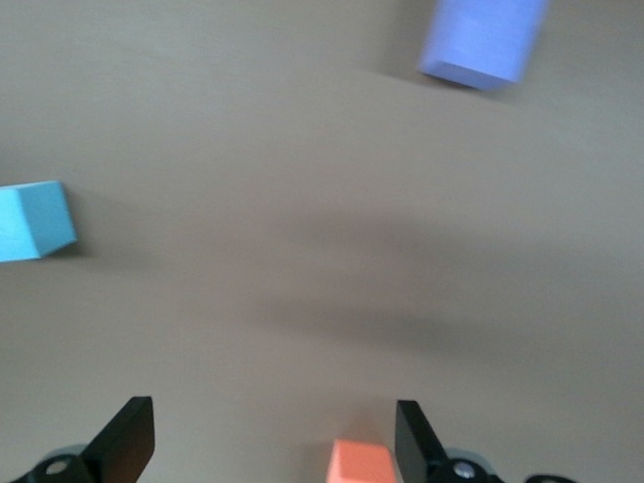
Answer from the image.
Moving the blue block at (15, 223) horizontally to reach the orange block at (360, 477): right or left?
Right

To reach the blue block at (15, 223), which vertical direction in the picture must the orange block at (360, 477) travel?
Up

